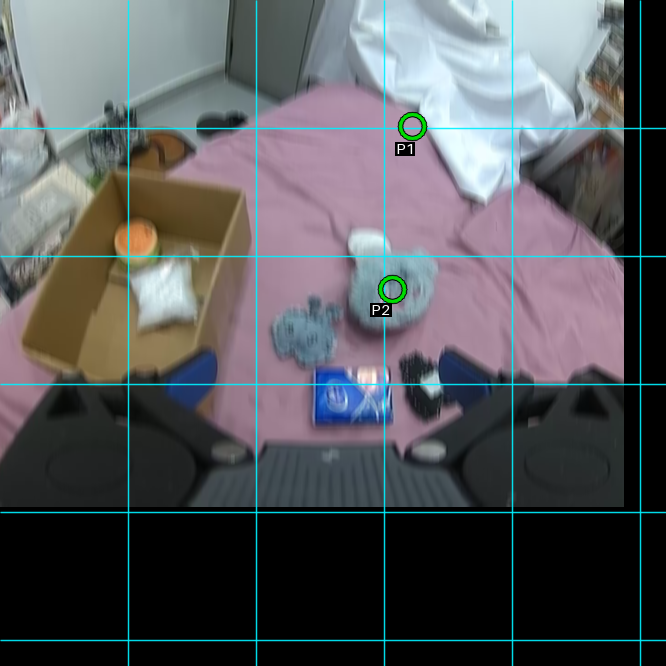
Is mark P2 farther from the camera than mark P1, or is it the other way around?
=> Mark P1 is the more distant one.
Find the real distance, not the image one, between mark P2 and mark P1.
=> Around 39 centimeters.
